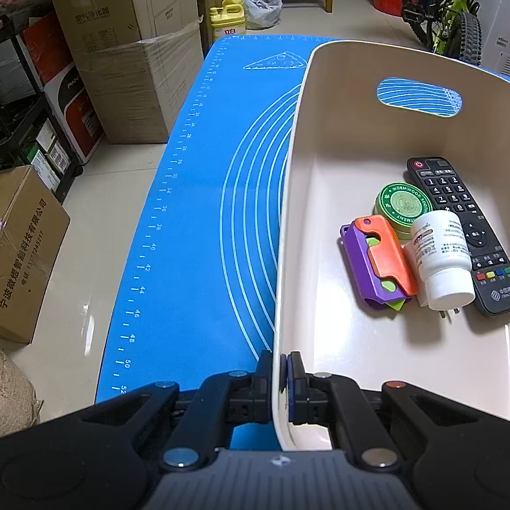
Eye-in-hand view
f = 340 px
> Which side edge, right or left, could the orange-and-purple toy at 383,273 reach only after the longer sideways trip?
left
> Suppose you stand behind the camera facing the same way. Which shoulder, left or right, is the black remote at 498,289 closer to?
right
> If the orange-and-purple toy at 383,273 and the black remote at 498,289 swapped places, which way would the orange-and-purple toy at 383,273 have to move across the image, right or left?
right
